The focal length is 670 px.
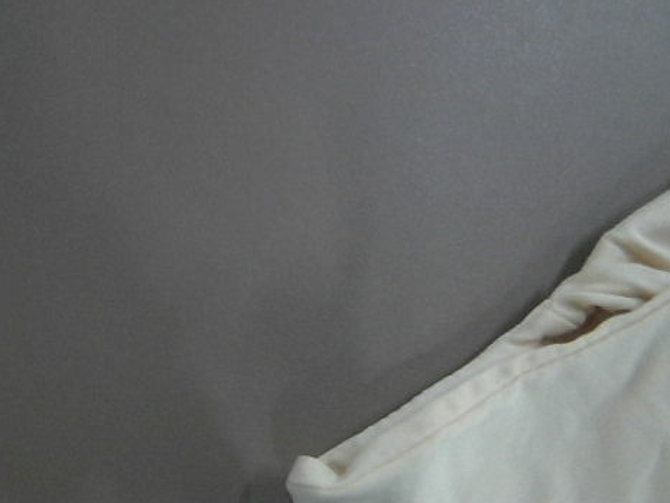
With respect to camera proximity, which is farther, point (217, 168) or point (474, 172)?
point (474, 172)

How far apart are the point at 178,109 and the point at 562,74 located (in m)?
0.113

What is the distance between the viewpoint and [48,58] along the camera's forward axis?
0.522 ft

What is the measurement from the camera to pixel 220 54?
17.1 centimetres

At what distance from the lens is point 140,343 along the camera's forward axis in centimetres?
16.0

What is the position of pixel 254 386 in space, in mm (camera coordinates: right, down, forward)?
(-20, 33, 167)

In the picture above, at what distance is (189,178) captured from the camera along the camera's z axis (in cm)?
16.7

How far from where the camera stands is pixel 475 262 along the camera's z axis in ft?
0.615

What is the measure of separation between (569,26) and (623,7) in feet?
0.068

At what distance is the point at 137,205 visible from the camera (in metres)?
0.162

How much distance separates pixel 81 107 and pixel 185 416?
0.080 metres

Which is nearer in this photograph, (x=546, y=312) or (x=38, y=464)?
(x=38, y=464)

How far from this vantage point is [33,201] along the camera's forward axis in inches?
6.14

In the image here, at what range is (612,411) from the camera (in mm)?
188

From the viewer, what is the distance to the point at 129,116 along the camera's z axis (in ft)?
0.536

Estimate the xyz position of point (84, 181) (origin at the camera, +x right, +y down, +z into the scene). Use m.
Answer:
(-0.061, -0.017, 0.159)

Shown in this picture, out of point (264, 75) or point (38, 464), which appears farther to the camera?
point (264, 75)

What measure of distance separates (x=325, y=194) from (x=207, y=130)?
35mm

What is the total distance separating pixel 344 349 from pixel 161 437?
0.050 meters

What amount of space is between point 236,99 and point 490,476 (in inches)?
4.65

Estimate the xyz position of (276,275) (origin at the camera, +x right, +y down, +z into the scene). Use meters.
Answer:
(-0.015, 0.006, 0.171)
